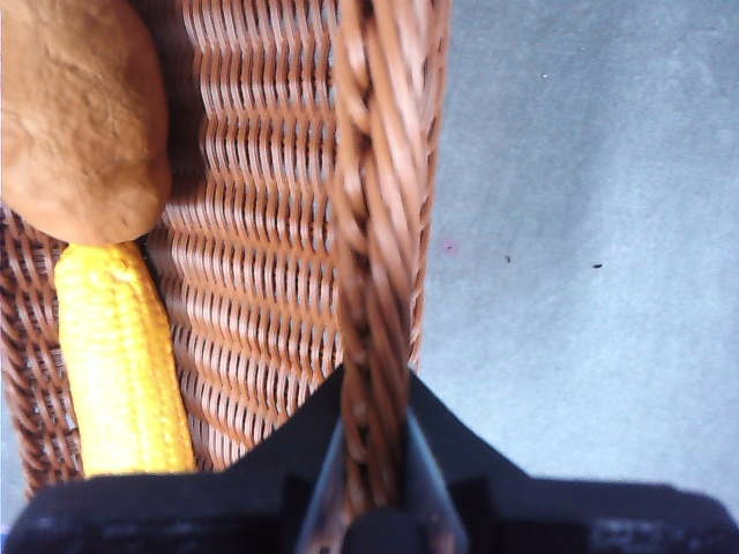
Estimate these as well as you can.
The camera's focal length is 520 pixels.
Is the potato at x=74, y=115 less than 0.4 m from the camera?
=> yes
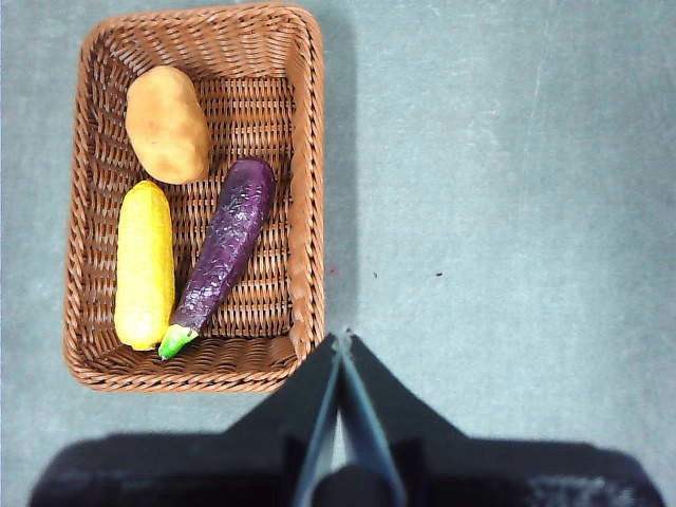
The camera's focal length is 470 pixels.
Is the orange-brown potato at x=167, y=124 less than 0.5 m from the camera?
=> yes
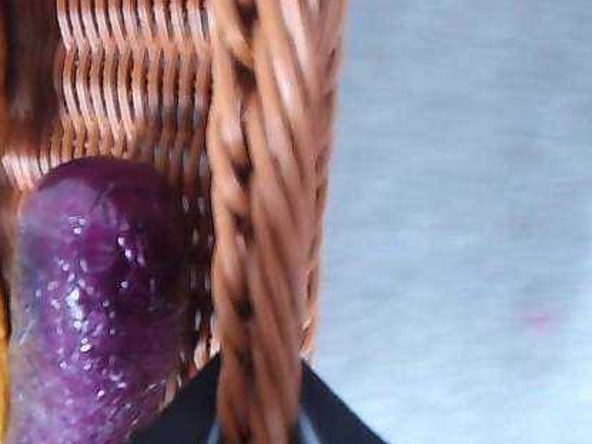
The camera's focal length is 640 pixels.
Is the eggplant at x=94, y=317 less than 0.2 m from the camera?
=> yes
